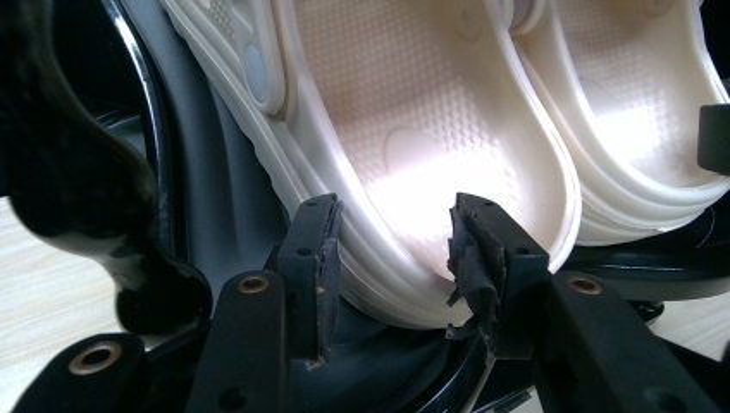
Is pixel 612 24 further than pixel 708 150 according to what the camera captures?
Yes

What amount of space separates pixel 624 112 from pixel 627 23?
43mm

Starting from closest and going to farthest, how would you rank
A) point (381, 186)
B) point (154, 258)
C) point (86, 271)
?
point (154, 258) → point (381, 186) → point (86, 271)

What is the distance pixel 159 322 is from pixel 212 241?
3.43 inches

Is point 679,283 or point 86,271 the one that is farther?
point 86,271

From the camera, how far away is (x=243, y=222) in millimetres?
149

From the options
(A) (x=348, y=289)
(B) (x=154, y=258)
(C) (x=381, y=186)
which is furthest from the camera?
(C) (x=381, y=186)

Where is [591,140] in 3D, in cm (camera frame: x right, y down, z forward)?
(6.7, -2.0, 10.9)

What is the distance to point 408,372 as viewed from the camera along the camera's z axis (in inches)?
4.68

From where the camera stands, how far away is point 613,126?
15.6cm

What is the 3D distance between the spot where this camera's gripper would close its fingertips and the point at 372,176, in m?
0.031

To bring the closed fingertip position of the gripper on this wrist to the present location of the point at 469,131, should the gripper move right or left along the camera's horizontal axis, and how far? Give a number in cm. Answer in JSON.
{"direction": "right", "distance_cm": 2.8}

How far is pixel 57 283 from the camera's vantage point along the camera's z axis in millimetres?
288

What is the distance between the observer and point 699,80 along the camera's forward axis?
14.3 cm

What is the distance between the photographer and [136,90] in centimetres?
16.0

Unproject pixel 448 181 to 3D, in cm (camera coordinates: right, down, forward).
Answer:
(2.9, -0.9, 13.0)

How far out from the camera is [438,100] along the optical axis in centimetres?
14.6

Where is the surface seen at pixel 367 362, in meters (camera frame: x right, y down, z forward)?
(0.001, 0.049, 0.118)

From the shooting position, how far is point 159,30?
0.583 ft

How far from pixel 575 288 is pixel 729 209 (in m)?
0.183

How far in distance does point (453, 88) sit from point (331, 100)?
49 millimetres

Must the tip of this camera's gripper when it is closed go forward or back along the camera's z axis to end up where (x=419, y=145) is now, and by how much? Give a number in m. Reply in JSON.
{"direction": "forward", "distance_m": 0.028}

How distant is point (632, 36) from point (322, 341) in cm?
18.8

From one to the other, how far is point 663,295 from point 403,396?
5.23 inches

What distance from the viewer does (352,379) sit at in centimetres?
11.3

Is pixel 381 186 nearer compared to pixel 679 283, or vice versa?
pixel 381 186

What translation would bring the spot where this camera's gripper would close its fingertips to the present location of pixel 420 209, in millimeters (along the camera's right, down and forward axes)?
(9, -7, 12)
